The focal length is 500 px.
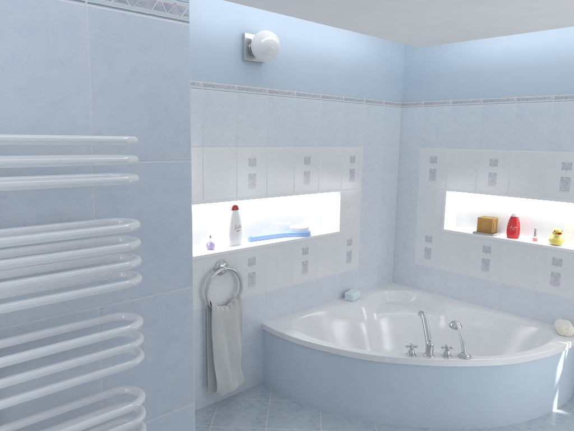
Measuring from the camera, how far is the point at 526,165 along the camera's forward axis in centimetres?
356

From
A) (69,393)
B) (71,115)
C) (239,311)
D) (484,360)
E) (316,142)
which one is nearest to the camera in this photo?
(71,115)

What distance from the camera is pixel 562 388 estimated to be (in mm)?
3271

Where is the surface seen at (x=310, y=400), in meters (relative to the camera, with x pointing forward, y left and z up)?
(3.24, -0.15, -1.20)

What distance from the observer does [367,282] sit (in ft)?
14.0

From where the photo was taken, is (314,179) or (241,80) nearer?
(241,80)

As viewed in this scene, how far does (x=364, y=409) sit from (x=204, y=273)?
1.30 metres

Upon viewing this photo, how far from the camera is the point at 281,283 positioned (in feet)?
11.7

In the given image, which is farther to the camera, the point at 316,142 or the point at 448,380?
the point at 316,142

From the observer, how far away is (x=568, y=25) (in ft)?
9.47

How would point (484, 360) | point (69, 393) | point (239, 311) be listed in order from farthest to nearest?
point (239, 311), point (484, 360), point (69, 393)

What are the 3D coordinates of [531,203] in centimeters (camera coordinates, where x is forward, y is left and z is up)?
(375, -184, 9)

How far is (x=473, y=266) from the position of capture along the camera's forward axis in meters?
3.93

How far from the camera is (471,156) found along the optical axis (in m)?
3.85

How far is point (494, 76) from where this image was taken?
367 cm

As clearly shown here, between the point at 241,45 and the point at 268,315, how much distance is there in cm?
182

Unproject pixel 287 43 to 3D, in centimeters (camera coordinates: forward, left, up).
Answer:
(332, -1, 115)

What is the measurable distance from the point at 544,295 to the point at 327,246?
5.20 ft

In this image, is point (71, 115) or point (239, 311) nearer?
point (71, 115)

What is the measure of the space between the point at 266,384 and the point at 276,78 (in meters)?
2.11

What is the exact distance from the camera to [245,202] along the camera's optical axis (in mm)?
3485

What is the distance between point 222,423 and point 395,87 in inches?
115

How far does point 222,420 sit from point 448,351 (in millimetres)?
1442
